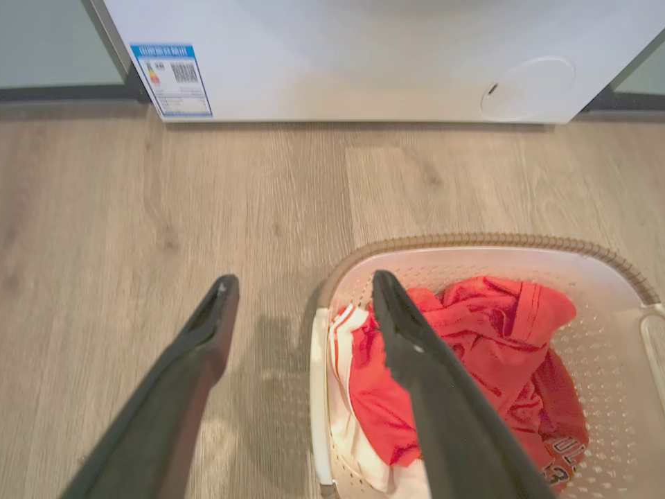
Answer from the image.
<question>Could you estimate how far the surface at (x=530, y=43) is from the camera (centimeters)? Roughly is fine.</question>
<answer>38</answer>
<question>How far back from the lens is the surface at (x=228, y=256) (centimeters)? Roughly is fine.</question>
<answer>44</answer>
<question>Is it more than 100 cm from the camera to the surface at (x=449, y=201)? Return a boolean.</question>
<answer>False</answer>
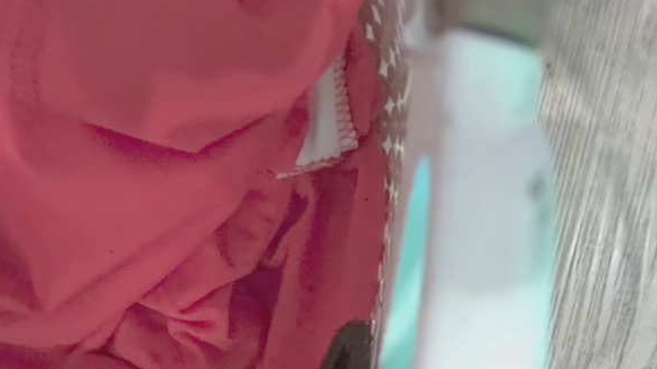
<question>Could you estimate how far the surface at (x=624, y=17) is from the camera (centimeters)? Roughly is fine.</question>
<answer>21</answer>
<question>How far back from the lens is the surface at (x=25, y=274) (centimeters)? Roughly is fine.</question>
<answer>18</answer>
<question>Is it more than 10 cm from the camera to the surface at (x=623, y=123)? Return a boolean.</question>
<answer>True</answer>
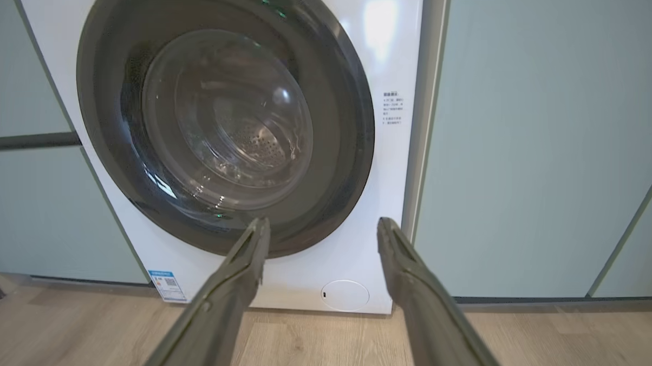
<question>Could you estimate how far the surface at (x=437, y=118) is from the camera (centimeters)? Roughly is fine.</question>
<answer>44</answer>
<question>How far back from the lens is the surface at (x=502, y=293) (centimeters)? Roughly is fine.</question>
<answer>63</answer>
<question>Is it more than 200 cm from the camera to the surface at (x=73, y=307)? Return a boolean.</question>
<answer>False</answer>
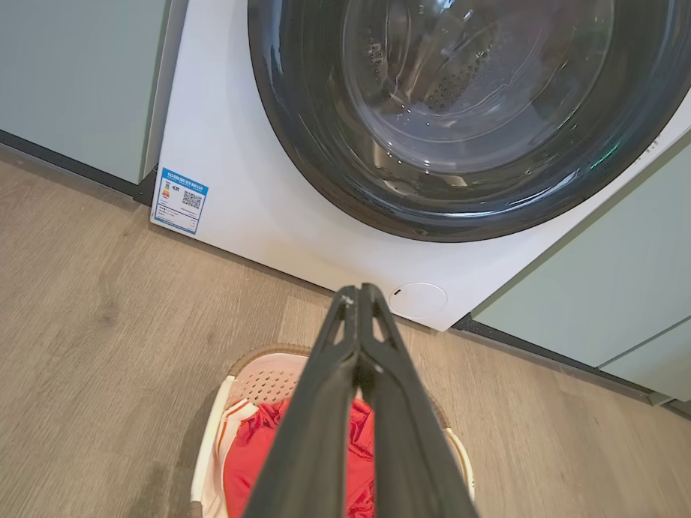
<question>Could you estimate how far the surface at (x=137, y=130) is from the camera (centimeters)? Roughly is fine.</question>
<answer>53</answer>
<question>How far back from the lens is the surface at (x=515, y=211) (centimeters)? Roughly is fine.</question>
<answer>51</answer>
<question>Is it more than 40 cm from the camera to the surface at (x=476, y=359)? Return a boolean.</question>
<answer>True</answer>
